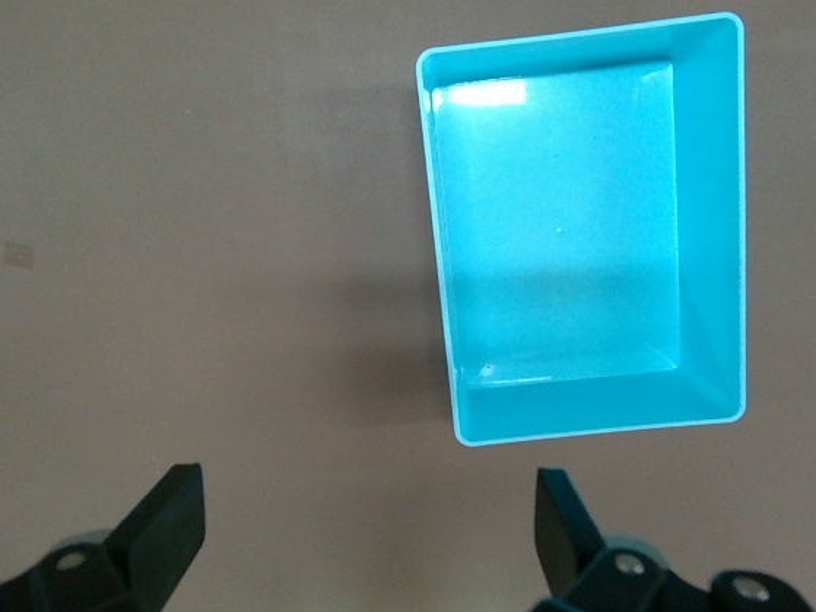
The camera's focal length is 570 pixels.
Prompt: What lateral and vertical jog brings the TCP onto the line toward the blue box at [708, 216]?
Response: Adjust 26.6 centimetres right and 7.4 centimetres up.

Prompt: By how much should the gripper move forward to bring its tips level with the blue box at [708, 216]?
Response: Approximately 32.3 centimetres.

